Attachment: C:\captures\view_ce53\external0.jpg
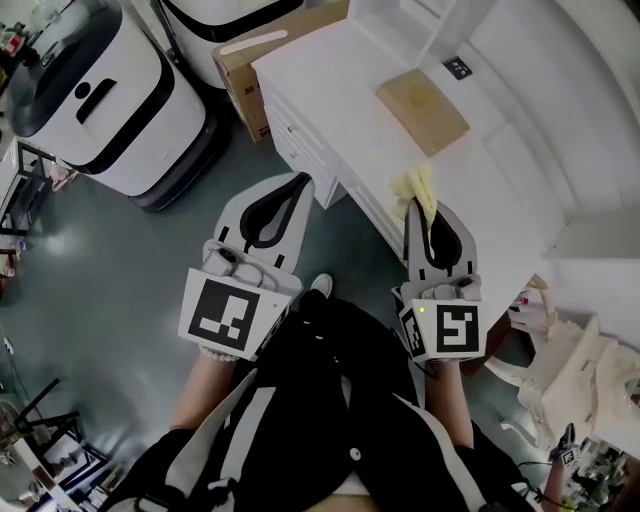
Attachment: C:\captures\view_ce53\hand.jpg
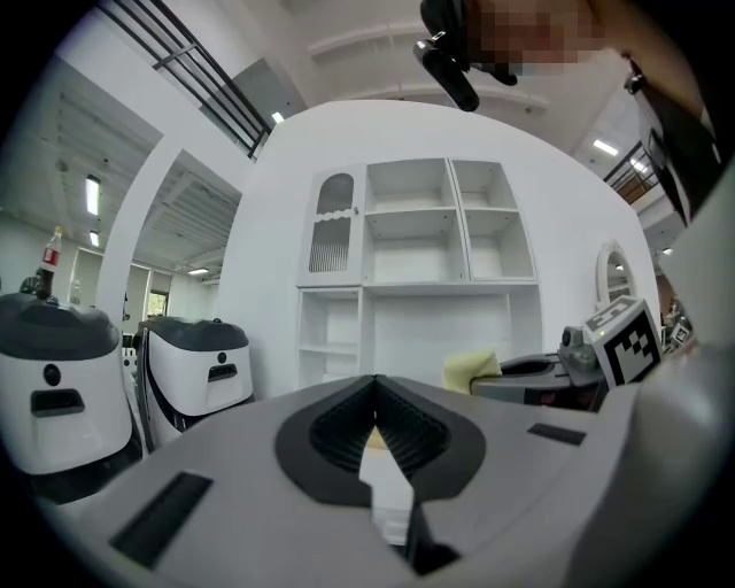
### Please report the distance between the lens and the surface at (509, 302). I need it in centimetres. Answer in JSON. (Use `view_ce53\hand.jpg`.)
{"result_cm": 72.6}

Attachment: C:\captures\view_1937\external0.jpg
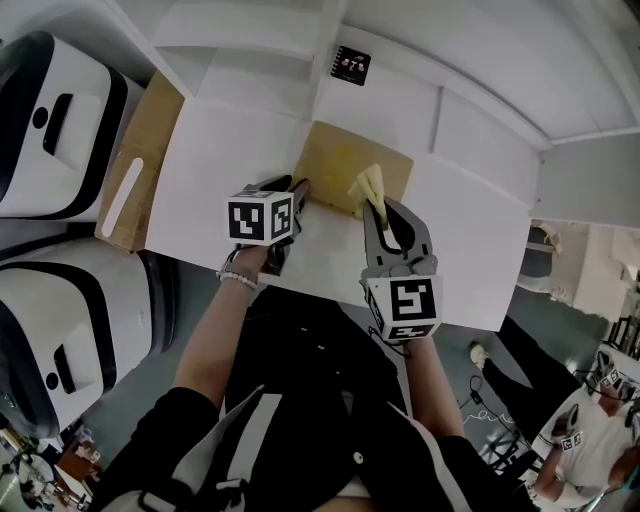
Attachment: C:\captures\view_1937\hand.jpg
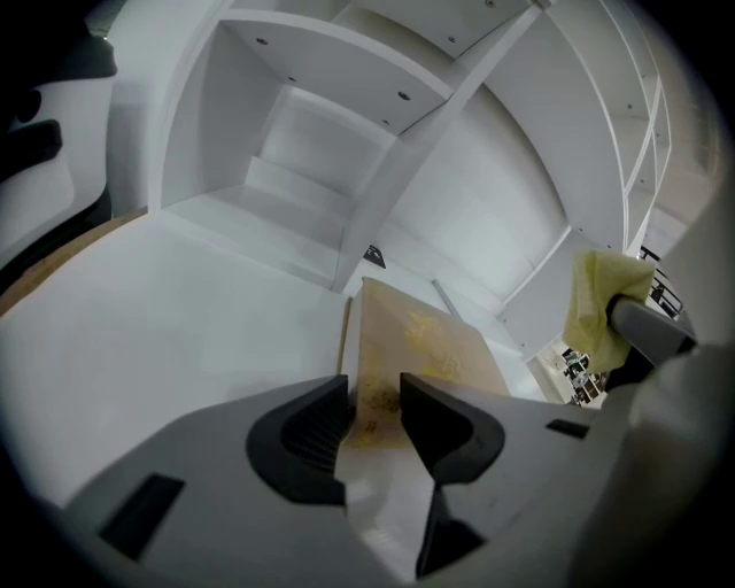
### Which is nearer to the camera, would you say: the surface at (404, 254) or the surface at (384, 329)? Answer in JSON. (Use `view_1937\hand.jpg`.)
{"result": "surface at (384, 329)"}

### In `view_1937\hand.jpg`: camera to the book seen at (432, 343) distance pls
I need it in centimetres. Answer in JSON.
{"result_cm": 15.5}

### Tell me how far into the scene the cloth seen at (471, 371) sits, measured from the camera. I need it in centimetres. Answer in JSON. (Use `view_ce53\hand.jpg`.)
{"result_cm": 16.3}

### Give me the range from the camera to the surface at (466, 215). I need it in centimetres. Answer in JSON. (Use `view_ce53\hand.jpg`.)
{"result_cm": 64.6}

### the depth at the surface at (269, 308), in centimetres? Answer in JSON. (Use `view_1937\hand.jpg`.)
{"result_cm": 15.0}

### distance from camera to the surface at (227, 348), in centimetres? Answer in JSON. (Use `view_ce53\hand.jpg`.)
{"result_cm": 69.5}

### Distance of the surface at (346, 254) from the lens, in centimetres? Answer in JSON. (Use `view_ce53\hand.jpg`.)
{"result_cm": 68.2}

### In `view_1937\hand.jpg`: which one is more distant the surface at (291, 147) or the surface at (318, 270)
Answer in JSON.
{"result": "surface at (291, 147)"}

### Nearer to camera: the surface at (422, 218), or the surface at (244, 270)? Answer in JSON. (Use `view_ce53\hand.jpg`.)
{"result": "surface at (422, 218)"}

